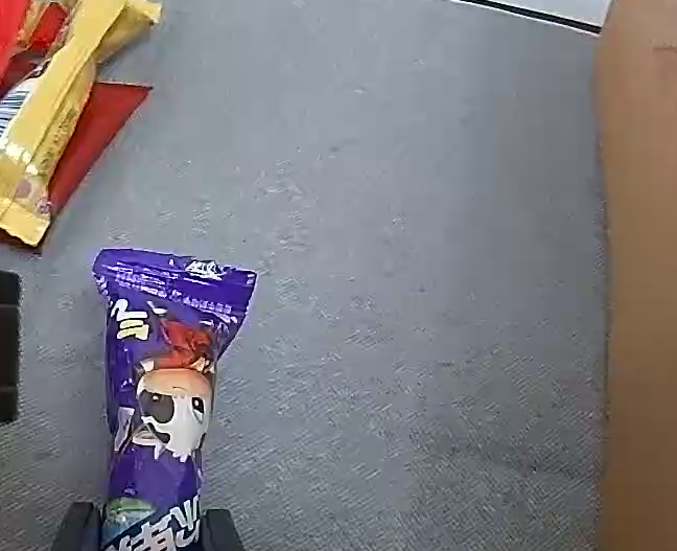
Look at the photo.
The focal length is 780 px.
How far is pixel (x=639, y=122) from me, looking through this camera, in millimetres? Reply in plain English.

The distance between the lens and pixel (x=639, y=122) is 225mm.

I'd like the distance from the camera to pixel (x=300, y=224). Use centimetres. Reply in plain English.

Pixel (x=300, y=224) has a depth from the camera of 23.4cm.

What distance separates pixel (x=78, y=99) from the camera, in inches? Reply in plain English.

From the lens, pixel (x=78, y=99) is about 8.9in away.

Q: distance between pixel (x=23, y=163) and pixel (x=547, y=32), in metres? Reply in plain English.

Taking depth into account, pixel (x=23, y=163) and pixel (x=547, y=32) are 0.218m apart.

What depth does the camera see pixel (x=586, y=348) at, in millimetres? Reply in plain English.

Measured from the camera, pixel (x=586, y=348) is 218mm away.

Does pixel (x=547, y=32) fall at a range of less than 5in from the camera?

no

